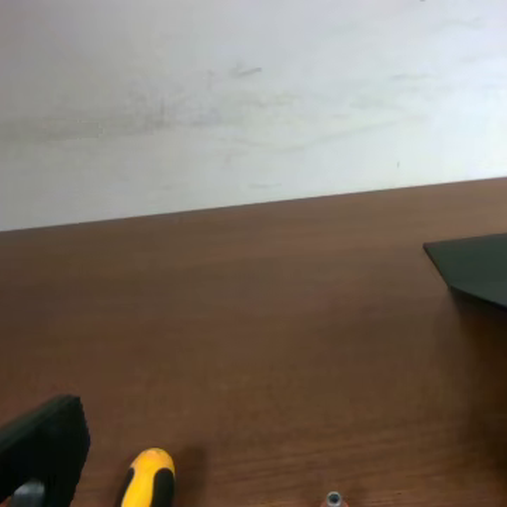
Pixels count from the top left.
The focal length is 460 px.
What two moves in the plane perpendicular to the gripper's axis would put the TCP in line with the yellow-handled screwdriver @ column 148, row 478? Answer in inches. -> left 3.3 / down 5.5
